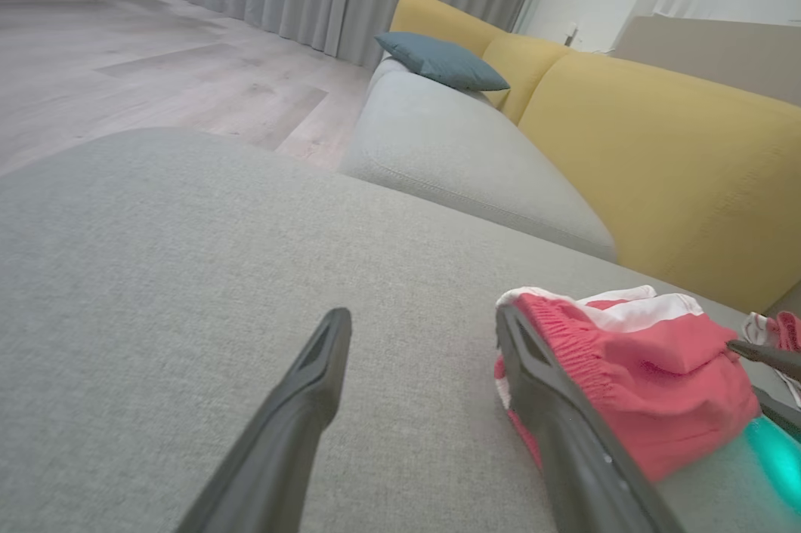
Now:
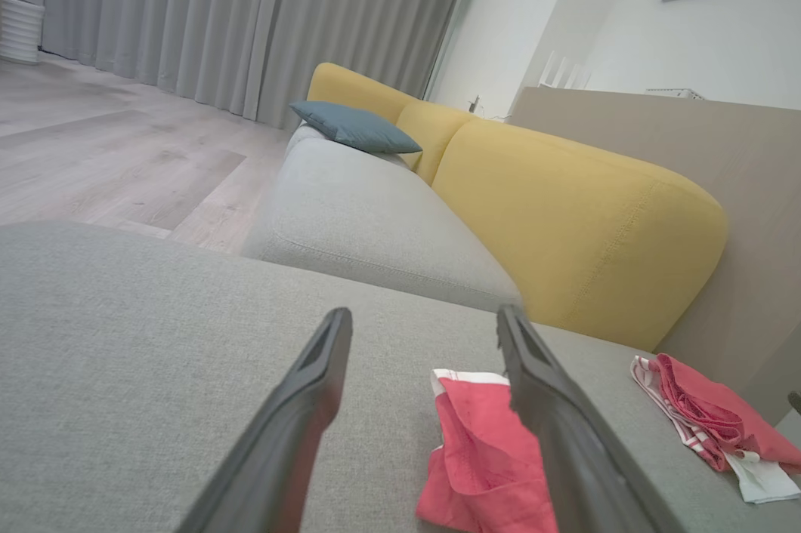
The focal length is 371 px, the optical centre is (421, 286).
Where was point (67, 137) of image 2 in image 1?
[168, 68]
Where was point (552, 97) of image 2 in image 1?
[667, 28]
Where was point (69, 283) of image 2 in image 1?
[208, 179]
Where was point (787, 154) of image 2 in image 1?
out of view
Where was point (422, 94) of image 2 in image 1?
[510, 26]
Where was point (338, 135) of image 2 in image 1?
[424, 68]
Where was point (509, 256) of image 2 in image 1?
[603, 203]
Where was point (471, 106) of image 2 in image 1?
[568, 40]
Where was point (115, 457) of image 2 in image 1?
[268, 325]
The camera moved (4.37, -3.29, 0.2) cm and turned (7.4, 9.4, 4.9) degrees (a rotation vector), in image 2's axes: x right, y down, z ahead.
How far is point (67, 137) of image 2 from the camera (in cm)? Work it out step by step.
Match in image 1: (168, 68)
Lens distortion: too large to triangulate
Estimated depth ≈ 144.1 cm
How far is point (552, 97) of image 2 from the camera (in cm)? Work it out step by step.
Match in image 1: (667, 28)
Lens distortion: too large to triangulate
Estimated depth ≈ 154.9 cm
